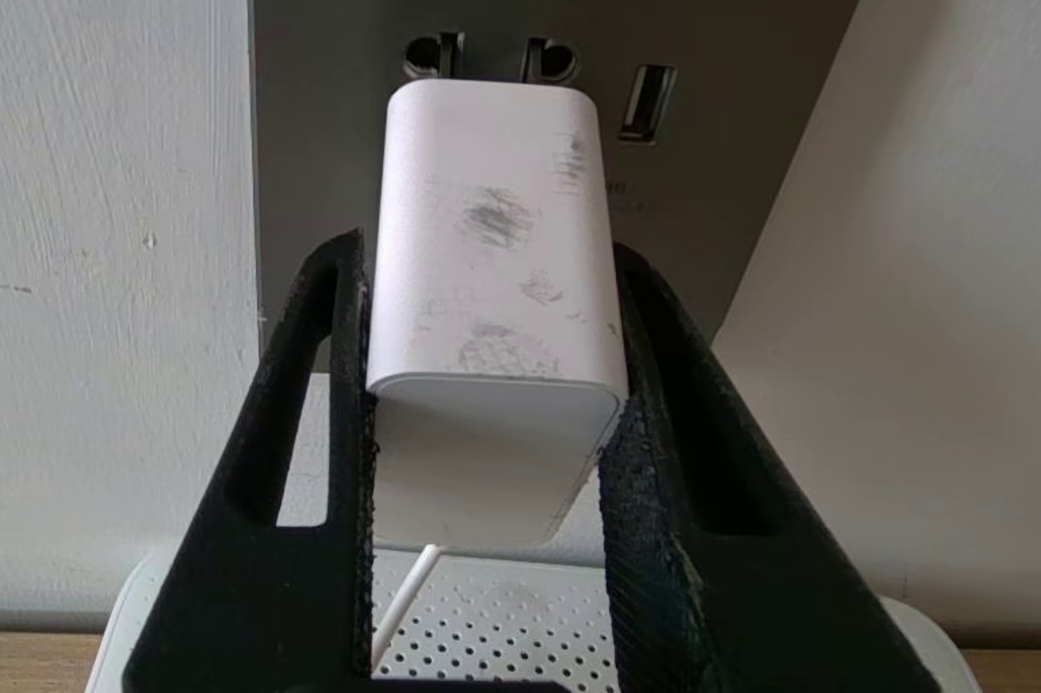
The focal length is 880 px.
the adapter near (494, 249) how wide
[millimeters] 29 mm
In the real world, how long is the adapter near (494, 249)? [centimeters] 7 cm
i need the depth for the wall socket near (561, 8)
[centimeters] 13 cm
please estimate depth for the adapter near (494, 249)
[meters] 0.11 m
